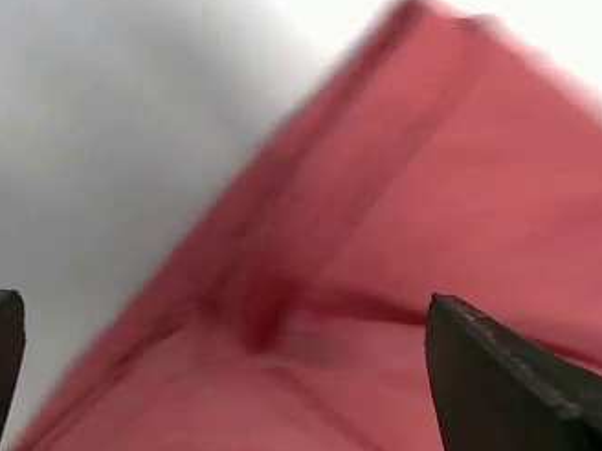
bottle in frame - Nope.
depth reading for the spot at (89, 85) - 21.0 centimeters.
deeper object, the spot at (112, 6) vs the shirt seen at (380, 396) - The shirt seen at (380, 396).
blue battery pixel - Not in frame.
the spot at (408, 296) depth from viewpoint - 24.0 centimeters.
